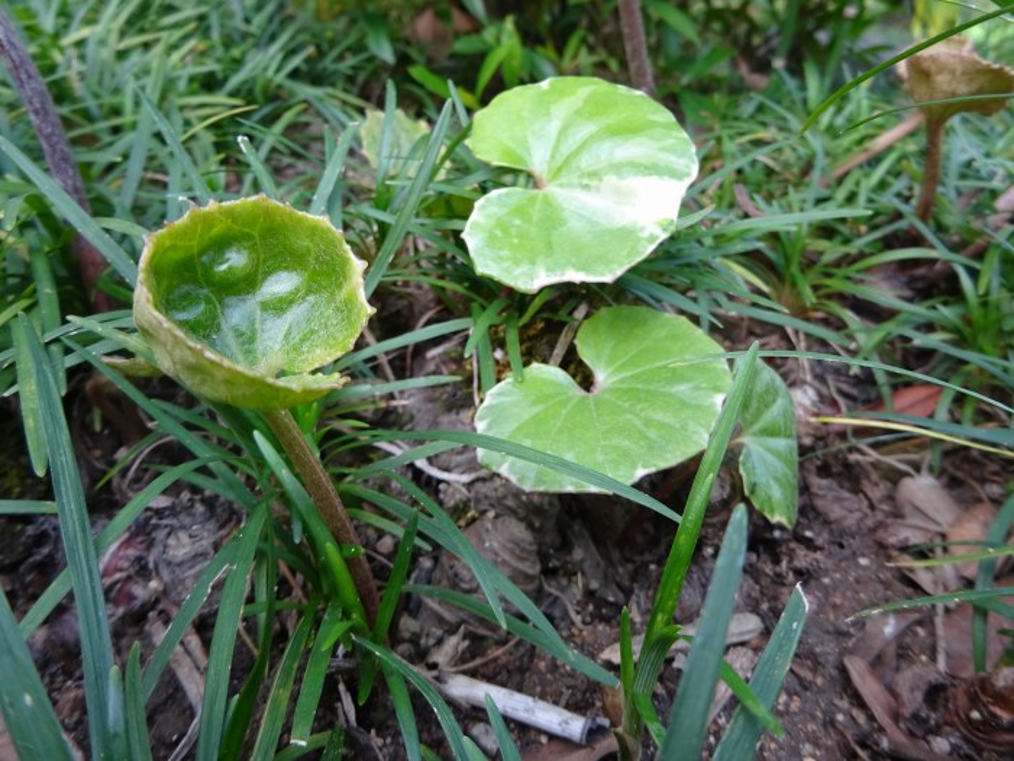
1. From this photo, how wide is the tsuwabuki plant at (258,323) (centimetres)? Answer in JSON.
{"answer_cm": 5.8}
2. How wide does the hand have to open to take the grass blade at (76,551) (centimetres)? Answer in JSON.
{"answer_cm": 0.7}
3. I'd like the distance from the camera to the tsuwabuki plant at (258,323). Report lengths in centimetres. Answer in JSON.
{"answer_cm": 23.7}
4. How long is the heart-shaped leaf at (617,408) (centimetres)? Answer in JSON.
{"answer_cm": 9.0}
